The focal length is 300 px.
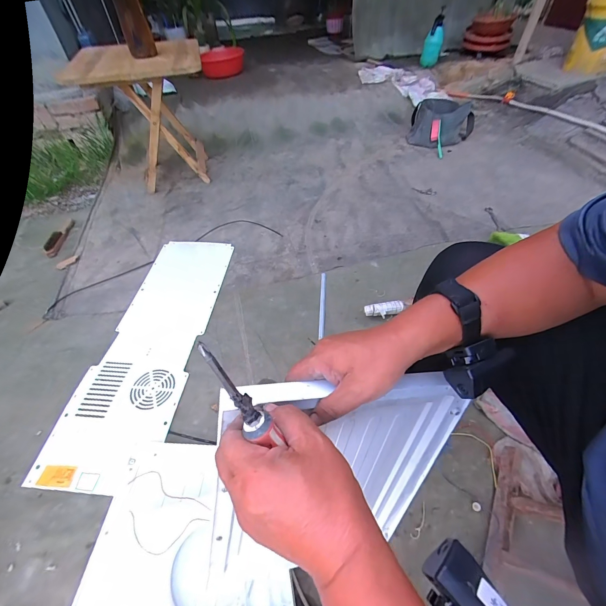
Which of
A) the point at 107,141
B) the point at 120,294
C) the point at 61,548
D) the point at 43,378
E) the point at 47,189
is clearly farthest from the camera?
the point at 107,141

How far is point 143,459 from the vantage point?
0.662m

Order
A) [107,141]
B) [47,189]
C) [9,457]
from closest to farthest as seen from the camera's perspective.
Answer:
[9,457] → [47,189] → [107,141]

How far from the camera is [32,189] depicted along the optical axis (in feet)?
4.482

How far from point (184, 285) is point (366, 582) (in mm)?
992

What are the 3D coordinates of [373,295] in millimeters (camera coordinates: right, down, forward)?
(227, -25, 960)

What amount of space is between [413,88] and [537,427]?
6.400 ft

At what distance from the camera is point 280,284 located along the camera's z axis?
3.375ft

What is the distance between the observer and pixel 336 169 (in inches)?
56.67

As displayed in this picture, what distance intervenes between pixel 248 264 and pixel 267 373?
450 millimetres

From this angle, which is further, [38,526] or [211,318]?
[211,318]

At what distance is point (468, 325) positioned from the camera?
0.285m

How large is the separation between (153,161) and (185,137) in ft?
0.819

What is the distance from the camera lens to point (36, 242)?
1.210m

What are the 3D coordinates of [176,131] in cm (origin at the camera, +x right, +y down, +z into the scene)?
(-63.6, -86.2, 148.8)

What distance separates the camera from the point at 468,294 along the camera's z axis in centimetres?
28.7

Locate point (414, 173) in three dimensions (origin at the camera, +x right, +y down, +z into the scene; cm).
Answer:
(53.3, -61.6, 141.1)

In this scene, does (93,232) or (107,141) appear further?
(107,141)

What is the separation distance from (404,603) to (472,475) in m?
0.606

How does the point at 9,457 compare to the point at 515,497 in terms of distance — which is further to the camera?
the point at 9,457

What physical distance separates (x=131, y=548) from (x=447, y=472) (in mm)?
657

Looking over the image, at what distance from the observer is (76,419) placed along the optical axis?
735 millimetres

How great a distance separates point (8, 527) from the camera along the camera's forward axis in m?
0.611
